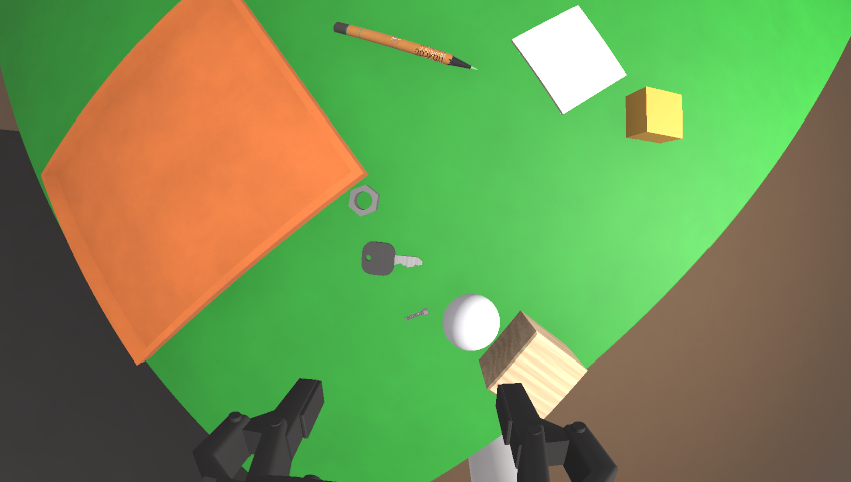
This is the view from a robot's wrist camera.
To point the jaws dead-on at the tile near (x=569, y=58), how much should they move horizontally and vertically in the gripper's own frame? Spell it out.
right: eleven centimetres, up: seventeen centimetres

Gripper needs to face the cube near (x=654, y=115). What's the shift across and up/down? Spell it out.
right: sixteen centimetres, up: thirteen centimetres

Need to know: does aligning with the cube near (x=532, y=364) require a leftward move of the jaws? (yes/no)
no

